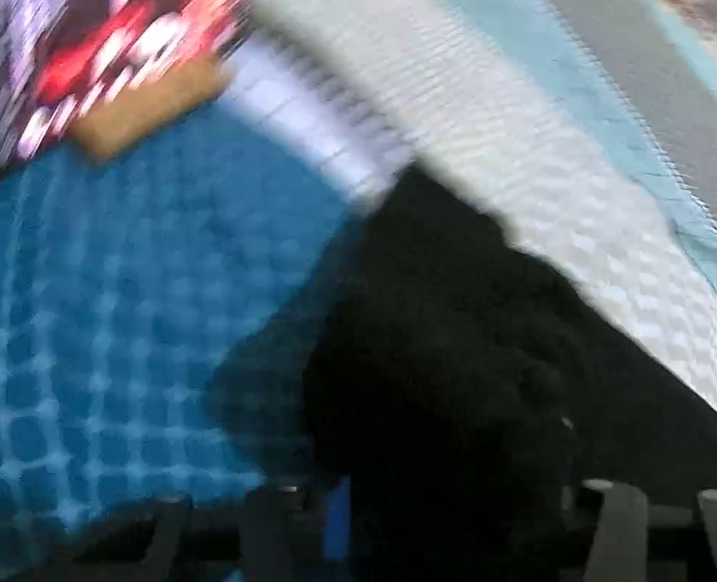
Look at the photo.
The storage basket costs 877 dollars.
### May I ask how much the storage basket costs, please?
877 dollars

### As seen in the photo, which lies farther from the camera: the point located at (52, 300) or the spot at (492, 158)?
spot at (492, 158)

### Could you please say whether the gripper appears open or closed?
The gripper appears to be open, with its dark parts spread apart along the bottom edge.

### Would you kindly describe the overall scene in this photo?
This is a blurry close view of several fabrics, with a dark black piece lying near the middle. Other cloth in blue, white, pale blue and grey surrounds it, and a shiny, colourful item with a brown piece beside it is at the upper left. Dark gripper parts show along the bottom edge.

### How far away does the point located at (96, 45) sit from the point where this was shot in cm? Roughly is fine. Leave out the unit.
17

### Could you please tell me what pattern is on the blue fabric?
The blue fabric has a grid-like pattern of lighter crossing lines.

